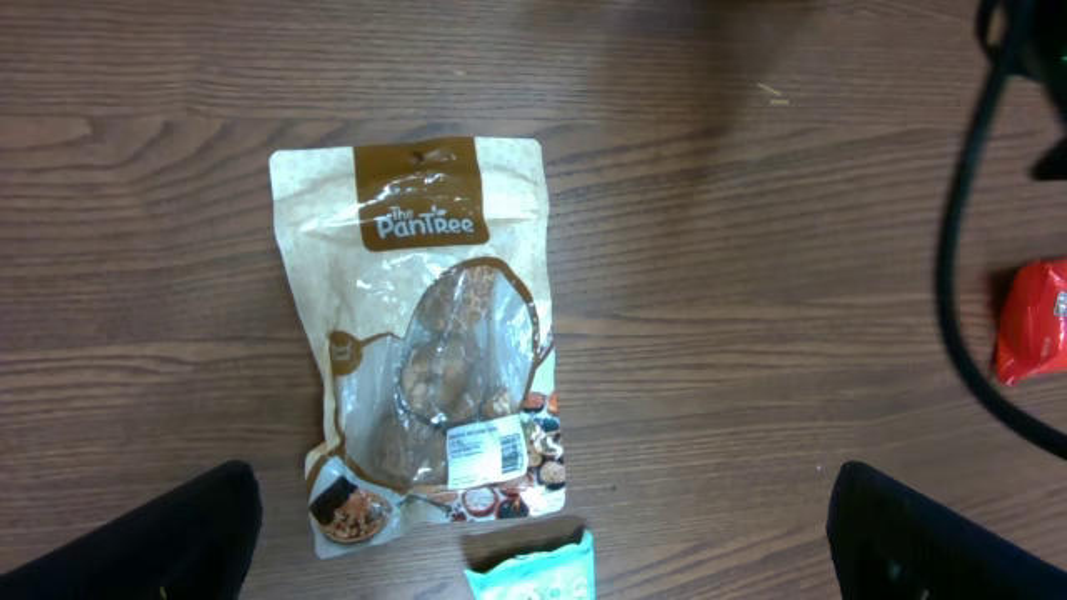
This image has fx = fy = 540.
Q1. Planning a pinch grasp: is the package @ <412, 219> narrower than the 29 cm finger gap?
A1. yes

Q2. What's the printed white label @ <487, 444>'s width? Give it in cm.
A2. I'd put it at 4.6 cm.

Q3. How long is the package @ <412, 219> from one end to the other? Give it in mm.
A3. Maybe 216 mm.

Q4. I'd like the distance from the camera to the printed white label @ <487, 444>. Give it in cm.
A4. Approximately 31.5 cm.

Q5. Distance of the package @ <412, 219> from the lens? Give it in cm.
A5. It's 29.6 cm away.

